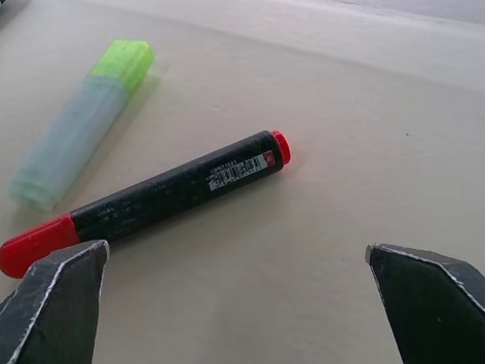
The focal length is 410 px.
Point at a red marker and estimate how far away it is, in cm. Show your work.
Pixel: (146, 199)
Edges: (134, 184), (151, 225)
Apparent span = sqrt((151 - 134)^2 + (225 - 184)^2) = 44 px
Real span: about 1.8 cm
Distance from the camera = focal length * real span / apparent span = 410 * 1.8 / 44 = 16.8 cm
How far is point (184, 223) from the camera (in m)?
0.159
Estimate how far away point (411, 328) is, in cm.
8.2
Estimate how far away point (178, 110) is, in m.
0.188
